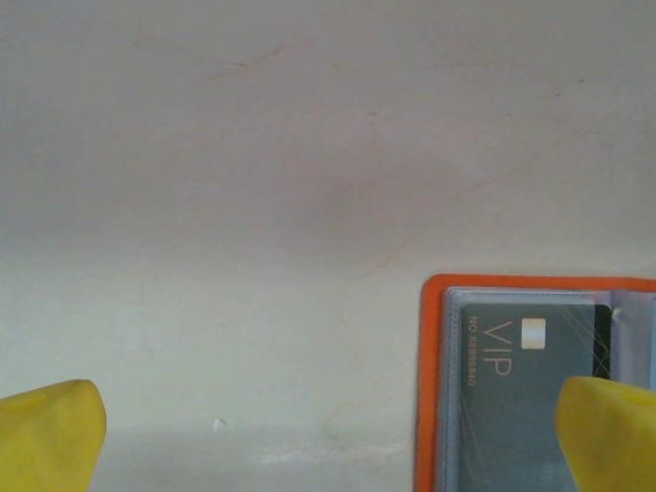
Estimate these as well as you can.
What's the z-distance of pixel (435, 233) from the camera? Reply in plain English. Seen from the camera, pixel (435, 233) lies at a depth of 17.3 centimeters.
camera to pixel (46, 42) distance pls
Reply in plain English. From where the picture was taken, pixel (46, 42) is about 16.3 centimeters away.
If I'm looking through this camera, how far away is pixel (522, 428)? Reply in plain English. The z-distance from the camera to pixel (522, 428) is 17.3 centimeters.
